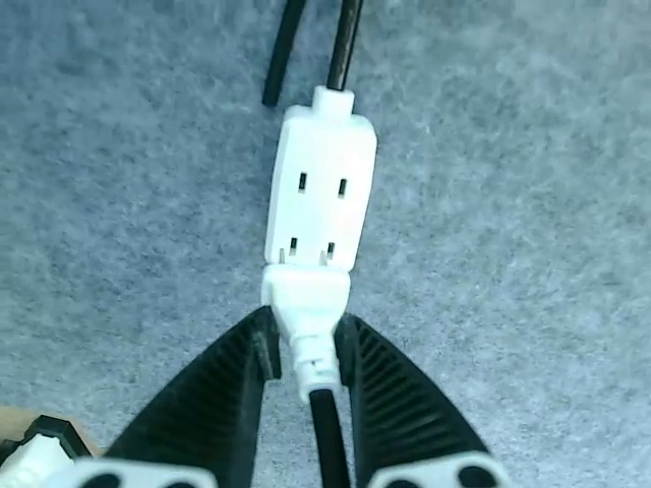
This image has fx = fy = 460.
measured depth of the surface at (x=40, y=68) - 0.136m
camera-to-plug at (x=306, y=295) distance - 0.130m
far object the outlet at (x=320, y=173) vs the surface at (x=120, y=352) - The surface at (x=120, y=352)
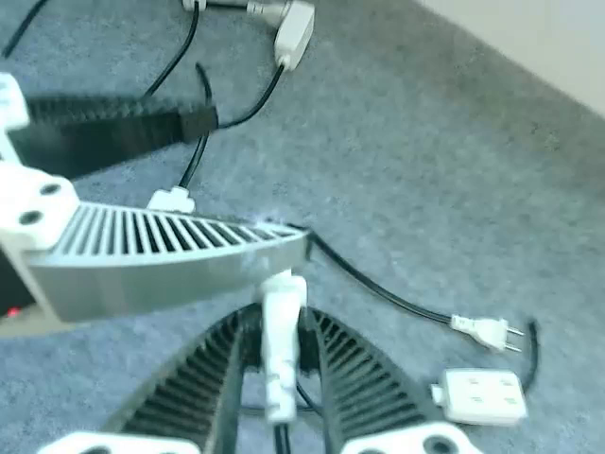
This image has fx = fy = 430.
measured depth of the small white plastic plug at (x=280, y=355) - 0.114m
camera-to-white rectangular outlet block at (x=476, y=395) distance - 0.272m
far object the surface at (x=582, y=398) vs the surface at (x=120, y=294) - The surface at (x=582, y=398)
